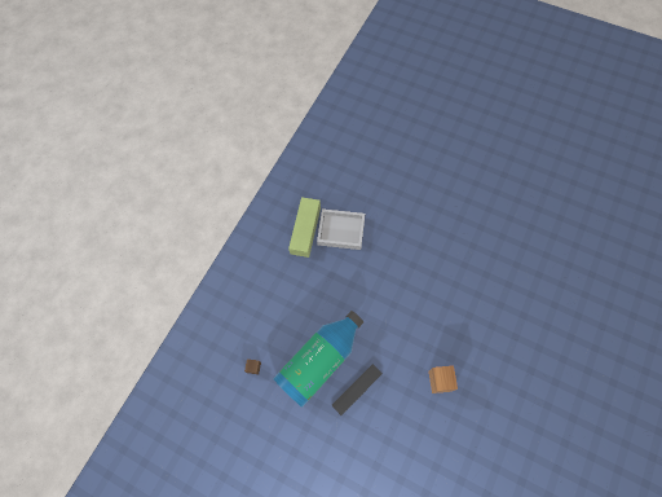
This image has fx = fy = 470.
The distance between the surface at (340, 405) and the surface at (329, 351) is 9.8 cm.
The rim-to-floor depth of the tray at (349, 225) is 1.4 cm.
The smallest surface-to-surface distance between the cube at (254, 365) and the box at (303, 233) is 20.4 cm.
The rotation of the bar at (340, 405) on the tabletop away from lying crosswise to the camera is 44°.
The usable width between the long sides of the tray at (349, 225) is 5.8 cm.
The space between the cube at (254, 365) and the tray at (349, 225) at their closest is 23.7 cm.
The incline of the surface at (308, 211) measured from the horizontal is 1°.
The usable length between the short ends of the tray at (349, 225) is 7.3 cm.
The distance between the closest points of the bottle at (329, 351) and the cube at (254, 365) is 3.3 cm.
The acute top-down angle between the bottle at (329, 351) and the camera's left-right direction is 47°.
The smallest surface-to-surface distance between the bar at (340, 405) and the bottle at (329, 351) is 3.4 cm.
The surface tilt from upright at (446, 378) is 90°.
